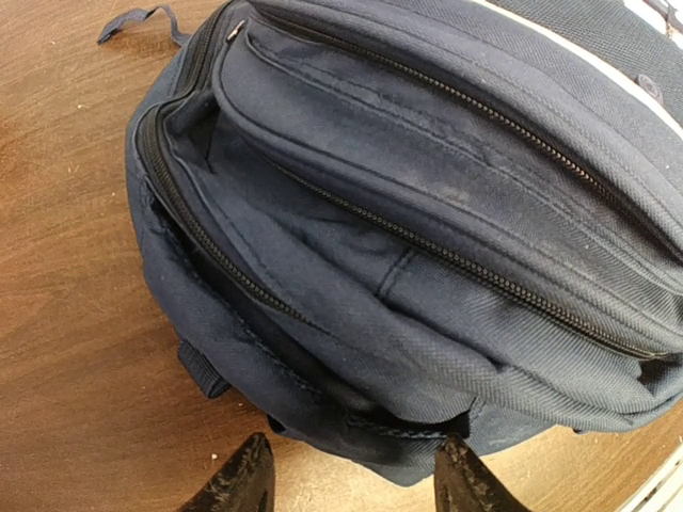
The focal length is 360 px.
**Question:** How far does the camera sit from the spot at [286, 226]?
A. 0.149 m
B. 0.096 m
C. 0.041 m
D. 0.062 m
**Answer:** B

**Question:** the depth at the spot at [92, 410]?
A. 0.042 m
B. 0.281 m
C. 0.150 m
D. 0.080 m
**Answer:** C

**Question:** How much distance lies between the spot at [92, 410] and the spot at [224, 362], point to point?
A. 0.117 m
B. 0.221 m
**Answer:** A

